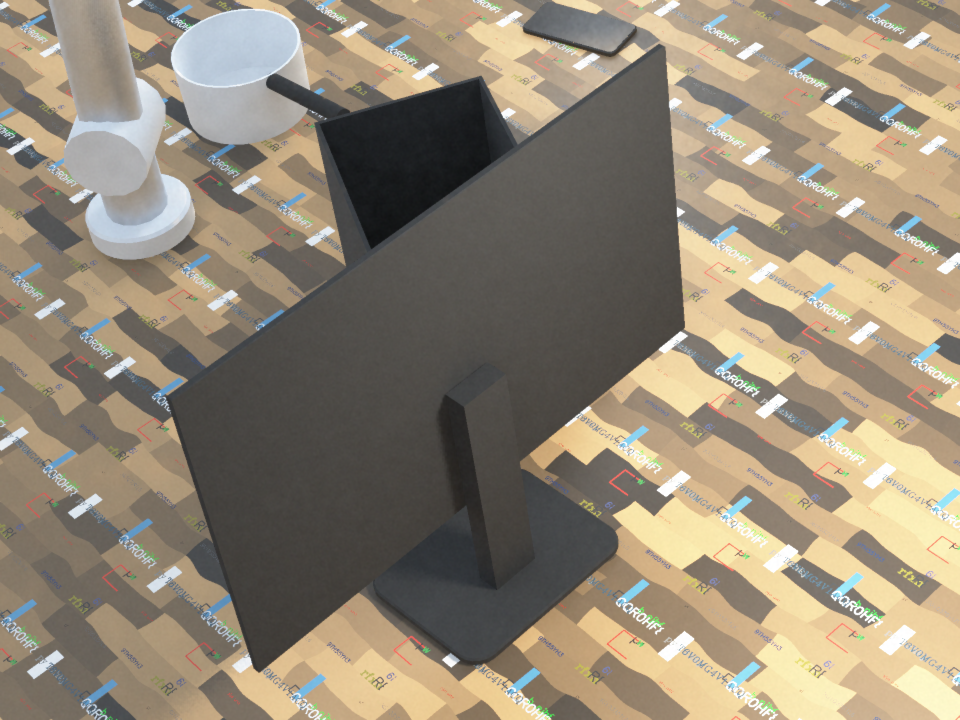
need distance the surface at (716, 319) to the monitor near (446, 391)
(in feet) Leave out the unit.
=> 1.7
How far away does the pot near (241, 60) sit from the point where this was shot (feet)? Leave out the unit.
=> 9.2
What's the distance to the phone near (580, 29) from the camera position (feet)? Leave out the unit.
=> 9.1
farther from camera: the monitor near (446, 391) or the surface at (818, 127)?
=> surface at (818, 127)
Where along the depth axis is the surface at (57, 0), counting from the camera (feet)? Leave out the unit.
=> 7.6
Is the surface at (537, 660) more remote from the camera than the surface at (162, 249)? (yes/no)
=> no
